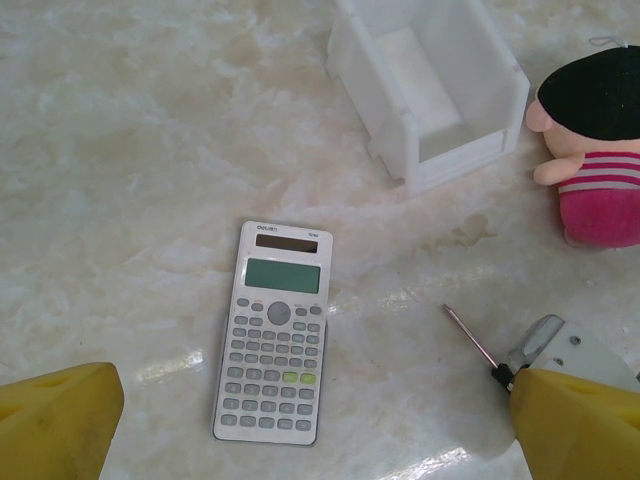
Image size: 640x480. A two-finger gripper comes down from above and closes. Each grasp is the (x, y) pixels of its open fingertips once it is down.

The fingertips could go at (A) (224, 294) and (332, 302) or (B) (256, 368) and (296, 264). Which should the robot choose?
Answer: A

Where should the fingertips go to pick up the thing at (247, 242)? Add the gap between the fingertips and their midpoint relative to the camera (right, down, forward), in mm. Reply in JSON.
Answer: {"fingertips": [[221, 310], [331, 317]], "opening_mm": 90, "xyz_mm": [-30, 58, 323]}

